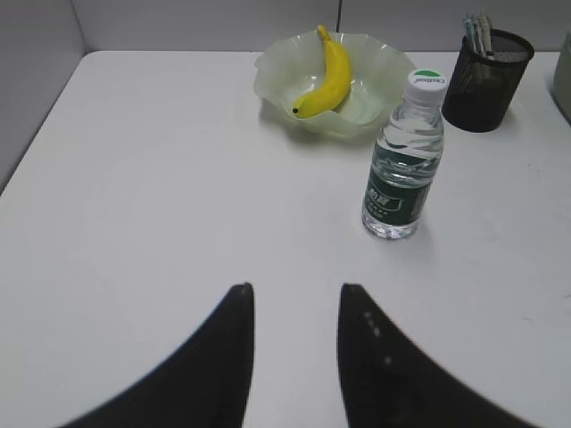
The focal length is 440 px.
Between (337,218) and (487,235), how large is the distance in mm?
154

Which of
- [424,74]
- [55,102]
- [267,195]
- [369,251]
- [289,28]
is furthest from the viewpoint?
[289,28]

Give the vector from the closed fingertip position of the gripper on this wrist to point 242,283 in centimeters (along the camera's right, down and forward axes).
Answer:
(-4.3, 5.0, 28.9)

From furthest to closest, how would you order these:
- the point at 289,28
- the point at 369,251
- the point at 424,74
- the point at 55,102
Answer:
1. the point at 289,28
2. the point at 55,102
3. the point at 369,251
4. the point at 424,74

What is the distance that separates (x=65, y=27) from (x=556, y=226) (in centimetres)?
68.9

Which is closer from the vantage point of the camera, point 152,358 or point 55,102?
point 152,358

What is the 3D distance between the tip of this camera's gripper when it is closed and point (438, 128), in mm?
287

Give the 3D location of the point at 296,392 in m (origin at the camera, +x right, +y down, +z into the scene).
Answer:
(0.008, 0.154, 0.346)

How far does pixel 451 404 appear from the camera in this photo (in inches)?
2.62

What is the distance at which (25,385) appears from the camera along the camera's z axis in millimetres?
347

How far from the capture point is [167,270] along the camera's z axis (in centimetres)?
42.2

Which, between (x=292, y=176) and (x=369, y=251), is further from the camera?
(x=292, y=176)

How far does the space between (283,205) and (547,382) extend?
0.934 ft

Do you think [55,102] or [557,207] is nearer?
[557,207]

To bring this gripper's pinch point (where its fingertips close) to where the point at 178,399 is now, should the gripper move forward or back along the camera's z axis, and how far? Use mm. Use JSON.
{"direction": "back", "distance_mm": 53}

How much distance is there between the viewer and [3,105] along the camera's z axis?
0.50 metres

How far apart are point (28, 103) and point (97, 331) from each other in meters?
0.33

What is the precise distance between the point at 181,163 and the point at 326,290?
0.24 m

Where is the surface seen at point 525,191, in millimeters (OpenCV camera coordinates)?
(271, -6, 501)

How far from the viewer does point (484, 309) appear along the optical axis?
39.8cm

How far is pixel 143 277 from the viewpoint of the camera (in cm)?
41.7

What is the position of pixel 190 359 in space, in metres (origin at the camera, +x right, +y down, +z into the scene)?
(-0.017, 0.030, 0.081)

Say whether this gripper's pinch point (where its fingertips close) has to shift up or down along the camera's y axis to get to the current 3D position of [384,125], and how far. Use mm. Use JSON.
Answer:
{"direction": "up", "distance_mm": 94}

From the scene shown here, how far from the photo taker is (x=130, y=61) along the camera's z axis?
686 mm

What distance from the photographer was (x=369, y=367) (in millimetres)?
82

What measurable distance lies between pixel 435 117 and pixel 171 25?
48.1 cm

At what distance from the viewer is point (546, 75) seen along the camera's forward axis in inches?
26.39
